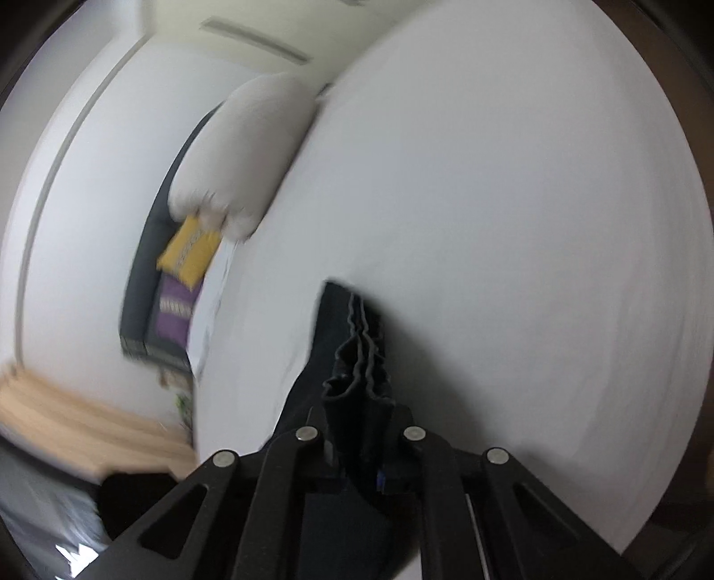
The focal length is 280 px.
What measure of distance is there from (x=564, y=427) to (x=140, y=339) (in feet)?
6.471

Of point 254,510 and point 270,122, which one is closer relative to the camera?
point 254,510

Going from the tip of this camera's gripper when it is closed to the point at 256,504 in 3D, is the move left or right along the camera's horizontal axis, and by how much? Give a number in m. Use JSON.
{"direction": "left", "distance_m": 0.024}

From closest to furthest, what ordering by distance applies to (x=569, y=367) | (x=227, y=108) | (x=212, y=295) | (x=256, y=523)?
(x=256, y=523) → (x=569, y=367) → (x=227, y=108) → (x=212, y=295)

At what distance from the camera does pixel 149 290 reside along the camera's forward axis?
136.5 centimetres

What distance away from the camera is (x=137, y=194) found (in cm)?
122.3

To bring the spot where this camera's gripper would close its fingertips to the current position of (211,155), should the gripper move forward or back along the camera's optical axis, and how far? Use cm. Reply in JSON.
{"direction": "forward", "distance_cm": 49.0}

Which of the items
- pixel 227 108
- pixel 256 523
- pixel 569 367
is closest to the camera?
pixel 256 523

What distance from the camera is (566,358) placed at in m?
0.090

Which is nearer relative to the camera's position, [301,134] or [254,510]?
[254,510]

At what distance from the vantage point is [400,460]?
0.073m

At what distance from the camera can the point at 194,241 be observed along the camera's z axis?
1344 mm

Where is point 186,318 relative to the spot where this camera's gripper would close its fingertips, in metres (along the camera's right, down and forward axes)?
(-0.917, 0.030, 1.161)

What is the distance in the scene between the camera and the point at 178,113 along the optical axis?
1198mm

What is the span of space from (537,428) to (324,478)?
0.298 ft

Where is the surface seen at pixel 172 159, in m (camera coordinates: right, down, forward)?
(-1.180, -0.948, 1.288)

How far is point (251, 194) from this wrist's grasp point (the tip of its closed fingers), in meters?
0.725

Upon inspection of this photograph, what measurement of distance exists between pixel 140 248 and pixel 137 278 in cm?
18.7

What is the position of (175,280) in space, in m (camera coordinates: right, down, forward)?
(-1.062, -0.154, 1.363)

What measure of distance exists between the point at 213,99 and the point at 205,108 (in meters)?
0.092

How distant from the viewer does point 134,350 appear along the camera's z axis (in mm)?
1360

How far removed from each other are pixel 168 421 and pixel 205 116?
7.143 ft

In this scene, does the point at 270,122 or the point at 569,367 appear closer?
the point at 569,367

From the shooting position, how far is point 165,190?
1.306 m

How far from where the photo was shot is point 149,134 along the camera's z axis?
1.137 metres

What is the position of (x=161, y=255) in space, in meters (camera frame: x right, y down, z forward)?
(-1.205, -0.315, 1.373)

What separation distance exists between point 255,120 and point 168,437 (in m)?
1.916
